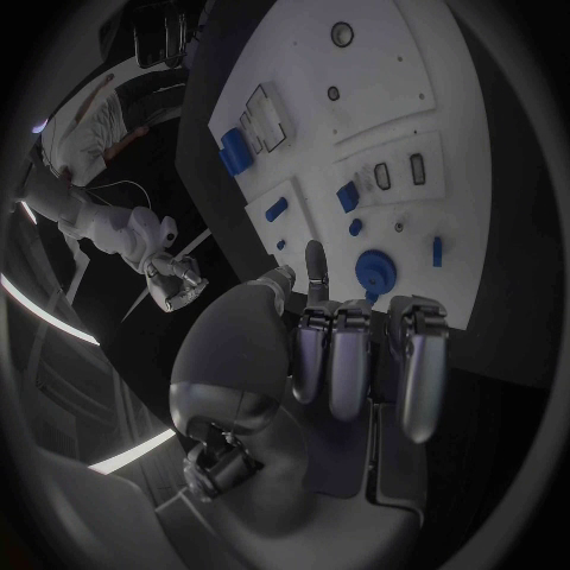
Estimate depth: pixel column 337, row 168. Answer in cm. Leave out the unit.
16.3
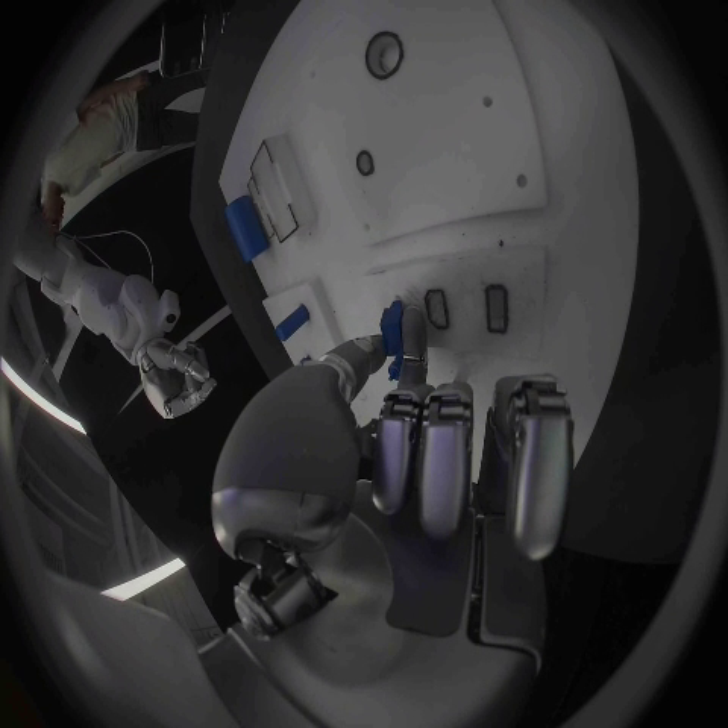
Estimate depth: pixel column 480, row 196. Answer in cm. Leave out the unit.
7.5
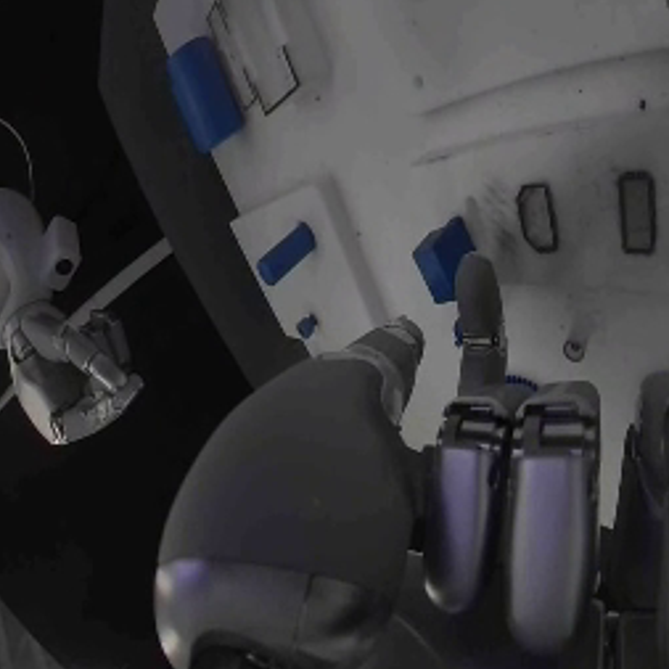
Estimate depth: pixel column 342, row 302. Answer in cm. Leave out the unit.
25.2
